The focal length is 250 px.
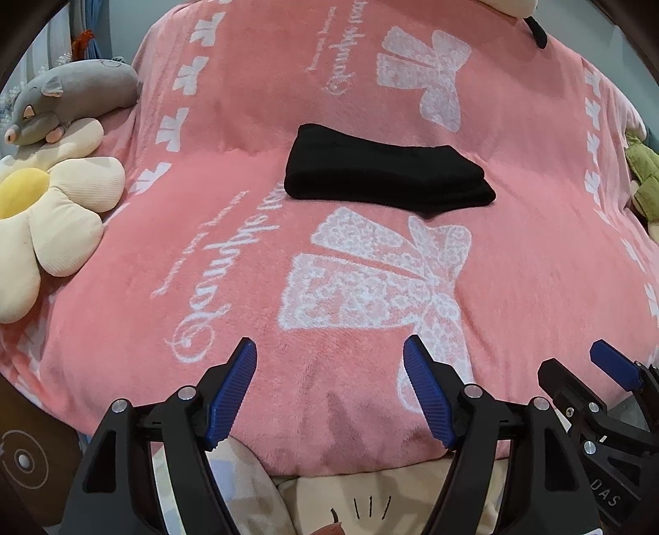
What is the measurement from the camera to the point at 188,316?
0.721 ft

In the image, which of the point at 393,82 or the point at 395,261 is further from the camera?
the point at 393,82

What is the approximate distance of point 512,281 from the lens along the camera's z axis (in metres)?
0.254

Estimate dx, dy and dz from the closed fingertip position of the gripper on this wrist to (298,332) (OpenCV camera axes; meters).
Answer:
(-0.027, 0.014, 0.078)

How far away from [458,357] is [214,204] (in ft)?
1.203

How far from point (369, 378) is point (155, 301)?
233 mm

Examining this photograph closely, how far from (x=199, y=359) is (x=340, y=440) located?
0.469 ft

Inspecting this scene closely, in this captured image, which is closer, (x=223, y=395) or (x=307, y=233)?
(x=223, y=395)

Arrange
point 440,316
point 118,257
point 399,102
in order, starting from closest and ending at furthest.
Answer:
point 440,316
point 118,257
point 399,102

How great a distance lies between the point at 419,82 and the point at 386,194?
342 millimetres

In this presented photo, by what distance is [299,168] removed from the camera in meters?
0.331

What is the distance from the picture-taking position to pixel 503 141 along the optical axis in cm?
44.2

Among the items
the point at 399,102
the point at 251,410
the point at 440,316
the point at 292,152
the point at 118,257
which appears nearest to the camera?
the point at 251,410

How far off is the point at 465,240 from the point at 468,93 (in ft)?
1.339

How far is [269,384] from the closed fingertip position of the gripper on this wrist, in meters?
0.096

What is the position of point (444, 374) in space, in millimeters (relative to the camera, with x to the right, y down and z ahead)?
(42, 37, 83)

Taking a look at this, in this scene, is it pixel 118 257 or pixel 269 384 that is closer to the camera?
pixel 269 384

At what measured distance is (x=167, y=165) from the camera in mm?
474

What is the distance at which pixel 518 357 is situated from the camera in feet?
0.648

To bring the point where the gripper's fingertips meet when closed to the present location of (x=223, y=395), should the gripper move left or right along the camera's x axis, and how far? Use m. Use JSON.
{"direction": "left", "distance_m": 0.035}

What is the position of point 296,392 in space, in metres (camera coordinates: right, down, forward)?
(-0.028, 0.095, 0.188)

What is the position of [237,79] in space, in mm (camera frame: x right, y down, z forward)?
(-215, -447, 425)

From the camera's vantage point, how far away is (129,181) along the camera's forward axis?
452 millimetres

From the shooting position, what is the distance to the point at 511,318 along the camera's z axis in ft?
0.737

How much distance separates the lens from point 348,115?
463 millimetres

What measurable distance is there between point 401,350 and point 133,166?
721mm

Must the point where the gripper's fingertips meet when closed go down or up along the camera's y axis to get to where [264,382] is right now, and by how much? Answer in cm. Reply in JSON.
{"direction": "down", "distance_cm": 5.4}
